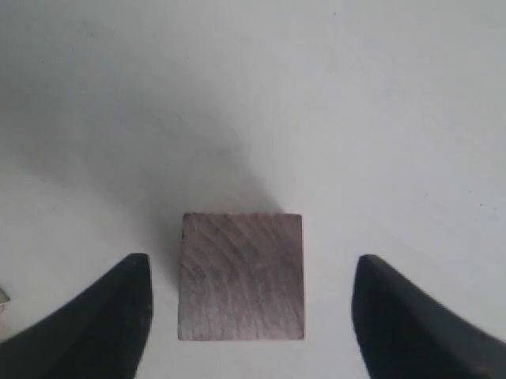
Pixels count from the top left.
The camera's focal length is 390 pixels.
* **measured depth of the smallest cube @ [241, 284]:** 11.8 centimeters.
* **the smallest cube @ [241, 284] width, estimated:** 3.7 centimeters.
